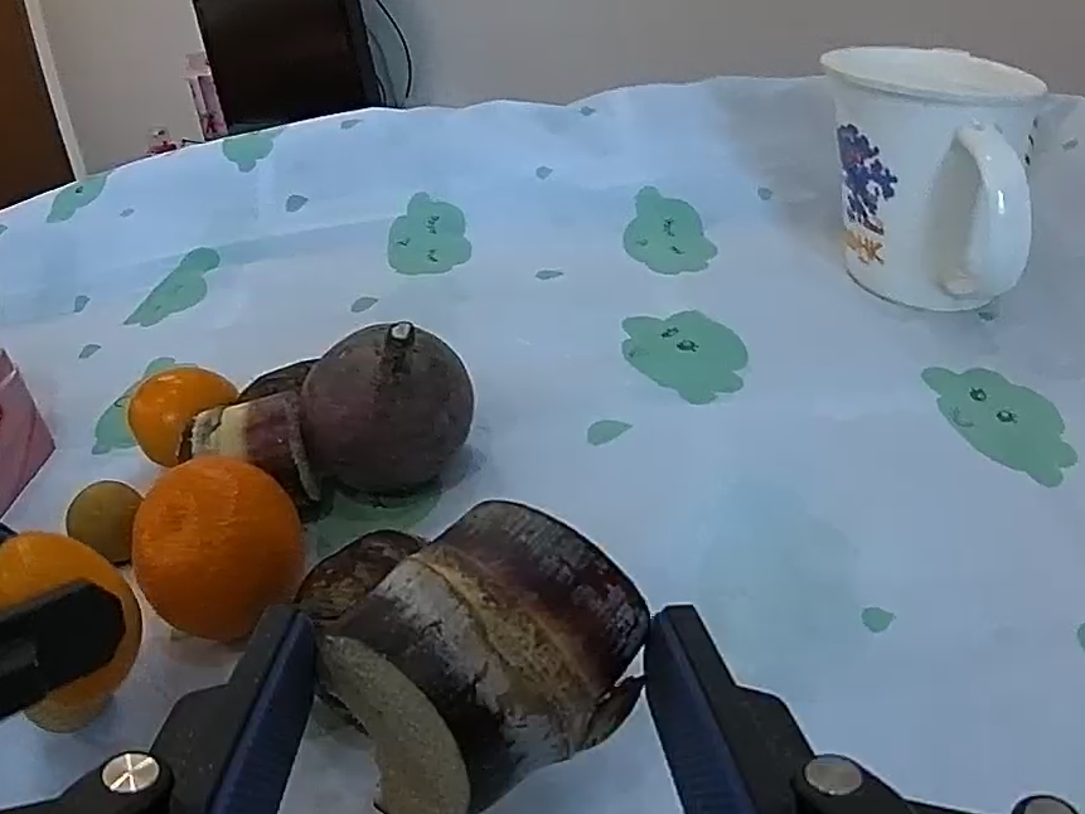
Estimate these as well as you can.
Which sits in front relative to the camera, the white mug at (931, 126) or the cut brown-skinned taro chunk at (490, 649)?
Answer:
The cut brown-skinned taro chunk is nearer the lens.
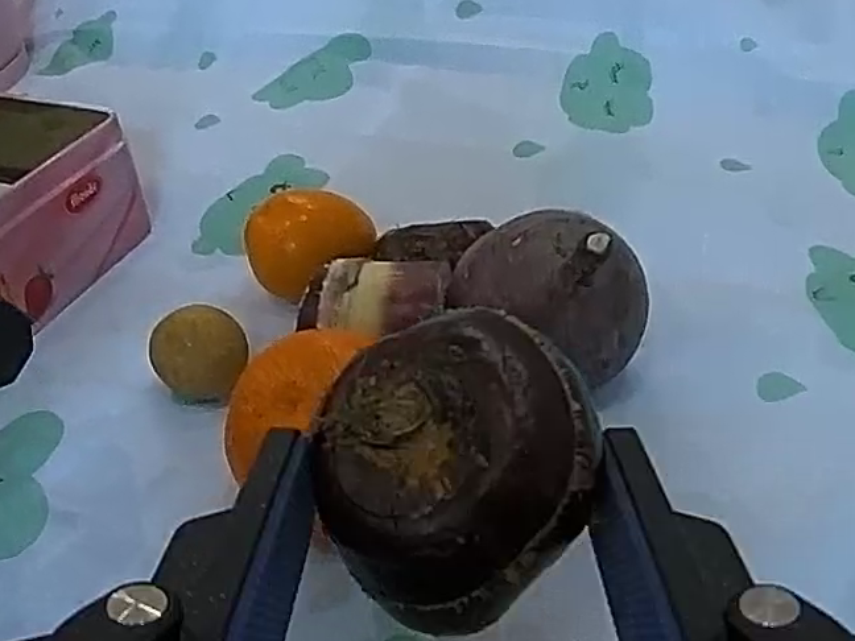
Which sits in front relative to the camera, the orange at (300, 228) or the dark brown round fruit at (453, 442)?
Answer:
The dark brown round fruit is nearer the lens.
